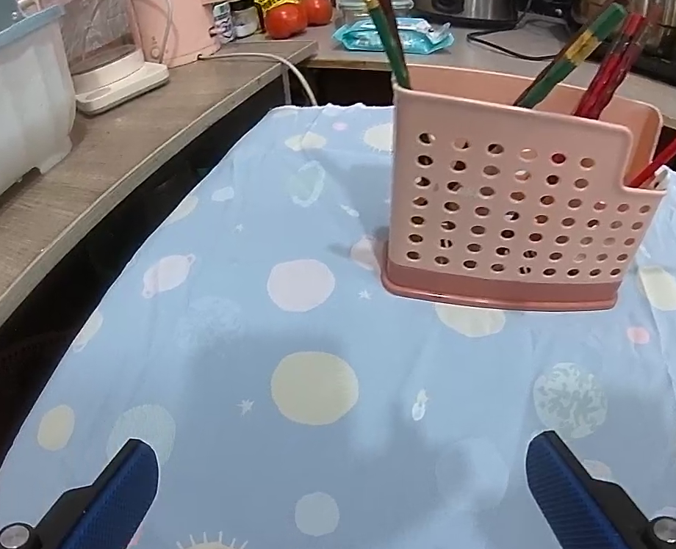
**Give a pixel on the blue dotted tablecloth, and its distance along the optical axis in inches. Write N/A for anything that's not in the picture.**
(375, 417), 9.8 inches

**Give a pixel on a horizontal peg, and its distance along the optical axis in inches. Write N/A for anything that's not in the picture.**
N/A

**The pink perforated utensil holder @ (522, 204) is how far from the camera? Write N/A for anything that's not in the picture.**
9.9 inches

